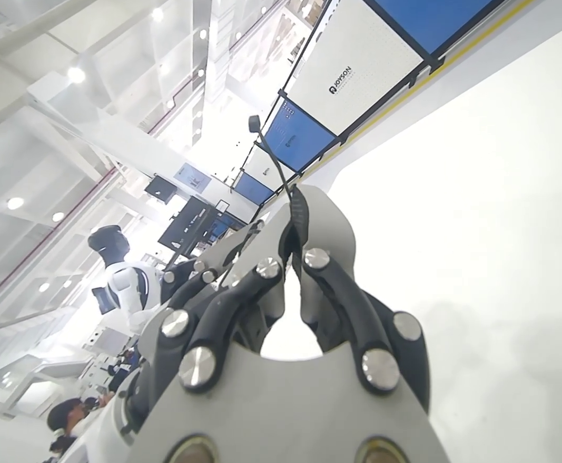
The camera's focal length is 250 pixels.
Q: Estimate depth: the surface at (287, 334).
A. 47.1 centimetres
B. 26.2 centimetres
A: A
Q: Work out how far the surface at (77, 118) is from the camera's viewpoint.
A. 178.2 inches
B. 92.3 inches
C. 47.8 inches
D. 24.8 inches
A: A
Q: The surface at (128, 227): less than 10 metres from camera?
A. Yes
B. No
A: A
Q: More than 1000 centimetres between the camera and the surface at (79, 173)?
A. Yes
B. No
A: B
